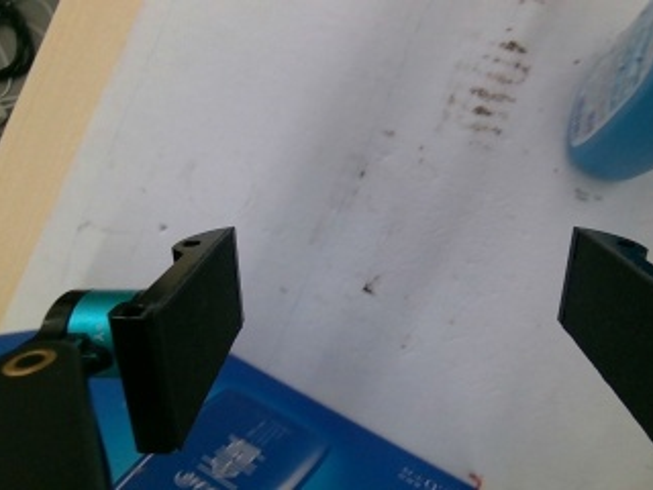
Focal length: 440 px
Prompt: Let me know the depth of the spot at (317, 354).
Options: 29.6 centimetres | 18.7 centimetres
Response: 29.6 centimetres

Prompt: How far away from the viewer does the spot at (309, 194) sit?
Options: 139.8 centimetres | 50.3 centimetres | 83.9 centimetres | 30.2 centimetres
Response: 30.2 centimetres

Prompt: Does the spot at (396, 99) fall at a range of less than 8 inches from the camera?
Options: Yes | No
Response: No

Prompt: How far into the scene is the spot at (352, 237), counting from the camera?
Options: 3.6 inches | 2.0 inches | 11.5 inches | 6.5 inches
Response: 11.5 inches

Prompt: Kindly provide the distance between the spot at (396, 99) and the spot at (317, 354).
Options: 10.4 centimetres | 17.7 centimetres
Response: 17.7 centimetres

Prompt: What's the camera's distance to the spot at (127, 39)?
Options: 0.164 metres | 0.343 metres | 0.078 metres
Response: 0.343 metres

